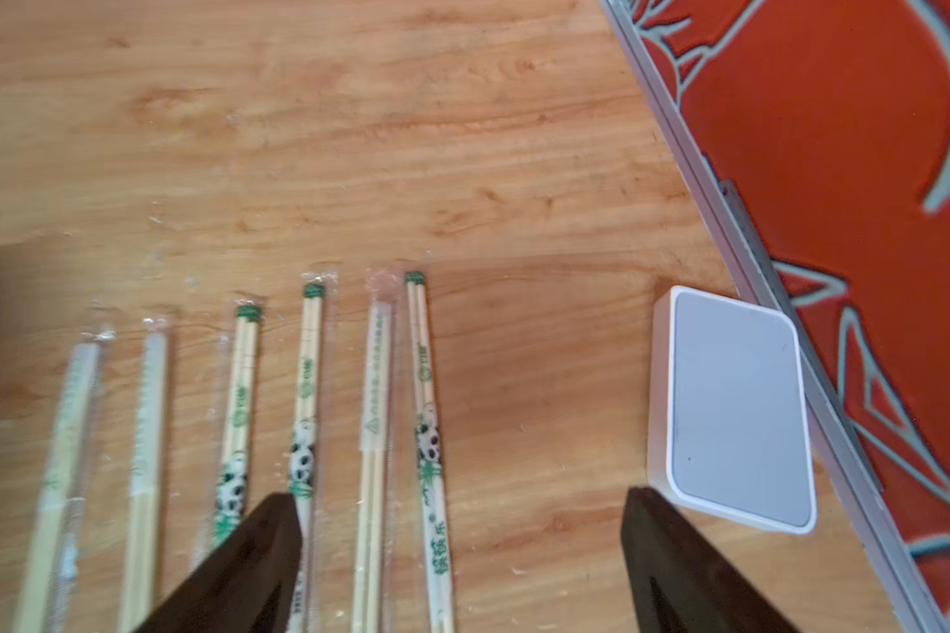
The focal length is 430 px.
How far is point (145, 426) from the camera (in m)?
0.215
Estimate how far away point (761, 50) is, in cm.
30.9
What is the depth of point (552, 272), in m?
0.269
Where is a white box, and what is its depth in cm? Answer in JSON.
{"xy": [728, 410], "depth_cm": 21.7}
